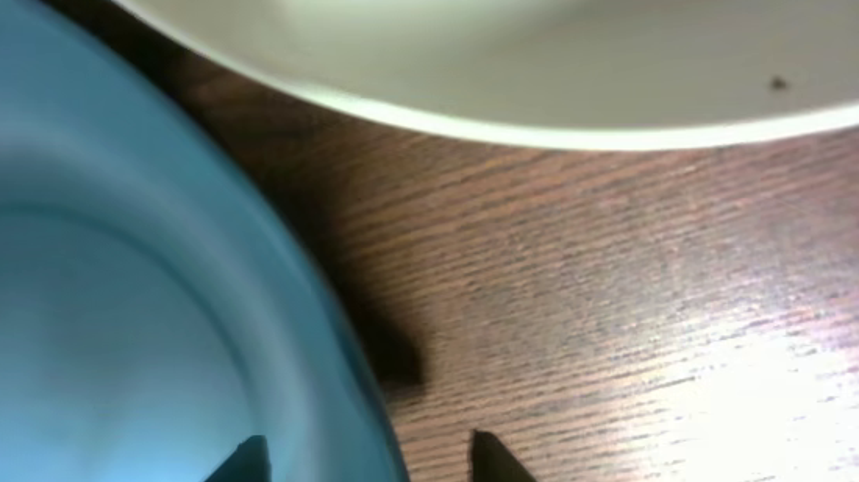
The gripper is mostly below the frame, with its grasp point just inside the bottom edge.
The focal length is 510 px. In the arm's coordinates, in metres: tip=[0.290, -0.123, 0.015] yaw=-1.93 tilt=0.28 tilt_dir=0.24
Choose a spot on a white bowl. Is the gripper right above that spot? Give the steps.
White bowl: pixel (747, 86)
Going straight down, the gripper lands at: (368, 421)
Error right in the picture ≈ 0.050 m
Error up in the picture ≈ 0.065 m
Picture right, in the arm's axes = (cos(yaw), sin(yaw)) = (cos(-1.93), sin(-1.93)) = (-0.352, -0.936)
Picture up, in the arm's axes = (-sin(yaw), cos(yaw)) = (0.936, -0.352)
Move = error right × picture right + error up × picture up = 0.050 × (-0.352, -0.936) + 0.065 × (0.936, -0.352) = (0.043, -0.070) m
Target = tip + move = (0.290, -0.123) + (0.043, -0.070) = (0.333, -0.193) m
Length of the move = √(0.043² + (-0.070)²) = 0.082 m
Lined up (within 0.02 m)? 0.082 ≥ 0.02, so no
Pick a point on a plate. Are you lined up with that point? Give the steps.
Plate: pixel (108, 333)
Going straight down, the gripper lands at: (368, 421)
Error right in the picture ≈ -0.065 m
Error up in the picture ≈ 0.015 m
Picture right, in the arm's axes = (cos(yaw), sin(yaw)) = (cos(-1.93), sin(-1.93)) = (-0.352, -0.936)
Picture up, in the arm's axes = (-sin(yaw), cos(yaw)) = (0.936, -0.352)
Move = error right × picture right + error up × picture up = -0.065 × (-0.352, -0.936) + 0.015 × (0.936, -0.352) = (0.037, 0.056) m
Target = tip + move = (0.290, -0.123) + (0.037, 0.056) = (0.327, -0.067) m
Length of the move = √(0.037² + 0.056²) = 0.067 m
Lined up (within 0.02 m)? 0.067 ≥ 0.02, so no
